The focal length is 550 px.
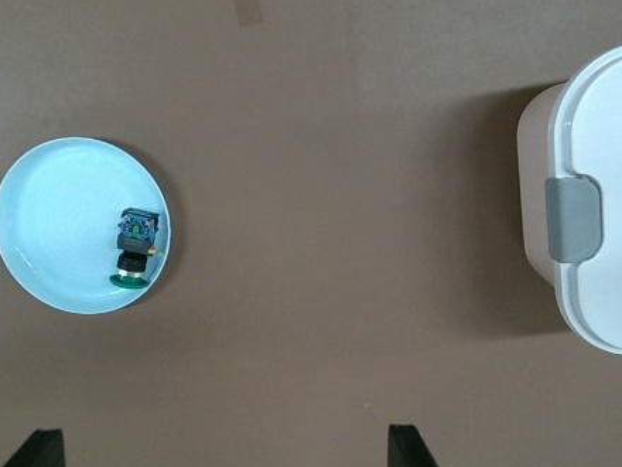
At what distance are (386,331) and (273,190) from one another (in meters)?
0.194

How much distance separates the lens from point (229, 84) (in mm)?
537

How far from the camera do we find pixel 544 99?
1.532 ft

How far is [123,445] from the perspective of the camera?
2.005 feet

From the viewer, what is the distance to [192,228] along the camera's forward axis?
56.4cm

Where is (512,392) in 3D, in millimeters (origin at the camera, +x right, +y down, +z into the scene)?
(217, 173, 614)

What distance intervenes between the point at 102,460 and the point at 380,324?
35.6 centimetres

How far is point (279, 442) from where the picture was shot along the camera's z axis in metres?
0.617

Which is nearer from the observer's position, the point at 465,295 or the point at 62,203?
the point at 62,203

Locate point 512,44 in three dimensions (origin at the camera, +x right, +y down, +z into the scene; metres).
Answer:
(0.192, -0.181, 0.540)

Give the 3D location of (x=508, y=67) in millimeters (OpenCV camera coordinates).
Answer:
(190, -161, 544)

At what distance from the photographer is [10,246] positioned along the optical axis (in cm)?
55.1

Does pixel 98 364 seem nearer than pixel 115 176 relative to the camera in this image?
No

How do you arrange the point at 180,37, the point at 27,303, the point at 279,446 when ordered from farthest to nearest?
the point at 279,446, the point at 27,303, the point at 180,37

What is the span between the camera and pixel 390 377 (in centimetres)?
60.5

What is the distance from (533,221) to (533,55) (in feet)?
0.548

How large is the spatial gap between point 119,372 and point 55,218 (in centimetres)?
18.3

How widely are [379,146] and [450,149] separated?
2.77 inches

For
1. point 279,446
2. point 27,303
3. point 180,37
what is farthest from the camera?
point 279,446

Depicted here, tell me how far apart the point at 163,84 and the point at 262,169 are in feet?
0.425

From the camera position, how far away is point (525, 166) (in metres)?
0.516

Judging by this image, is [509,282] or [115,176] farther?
[509,282]

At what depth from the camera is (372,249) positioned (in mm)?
576
